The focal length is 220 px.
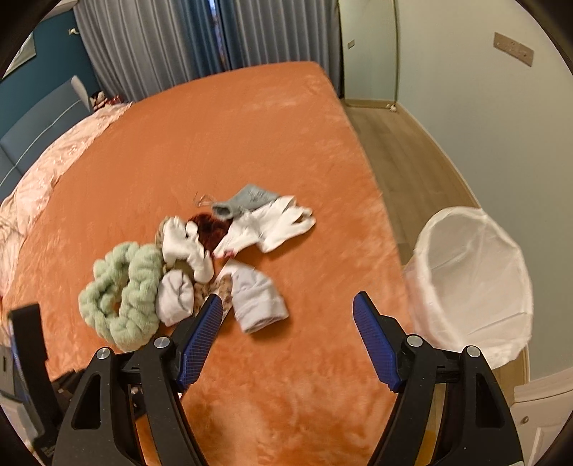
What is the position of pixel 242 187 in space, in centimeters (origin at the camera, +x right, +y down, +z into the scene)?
(-8.2, -9.8, 39.5)

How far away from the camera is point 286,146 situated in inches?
17.97

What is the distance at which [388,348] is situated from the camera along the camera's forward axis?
7.2 centimetres

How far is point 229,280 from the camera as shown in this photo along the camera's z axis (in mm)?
267

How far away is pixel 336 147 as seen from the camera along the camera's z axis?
0.441 meters

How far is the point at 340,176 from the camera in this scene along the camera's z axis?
0.385 m

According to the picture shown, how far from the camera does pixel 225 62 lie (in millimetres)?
1366

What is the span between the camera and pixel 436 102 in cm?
100.3

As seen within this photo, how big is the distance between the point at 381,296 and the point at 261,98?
0.736 m

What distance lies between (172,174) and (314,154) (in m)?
0.335

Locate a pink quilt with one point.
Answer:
(43, 169)

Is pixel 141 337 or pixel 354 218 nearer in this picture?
pixel 141 337

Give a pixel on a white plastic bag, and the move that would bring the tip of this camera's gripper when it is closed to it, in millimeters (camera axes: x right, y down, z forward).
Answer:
(473, 276), offset (376, 36, 202)

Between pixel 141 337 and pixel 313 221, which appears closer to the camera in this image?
pixel 141 337

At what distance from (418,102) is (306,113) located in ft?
4.411

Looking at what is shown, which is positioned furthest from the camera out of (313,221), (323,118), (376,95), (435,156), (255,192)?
(376,95)

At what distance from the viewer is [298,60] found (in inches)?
55.04

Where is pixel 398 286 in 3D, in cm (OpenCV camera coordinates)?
(14.6, 6.1, 26.4)

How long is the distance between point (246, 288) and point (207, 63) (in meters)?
2.031
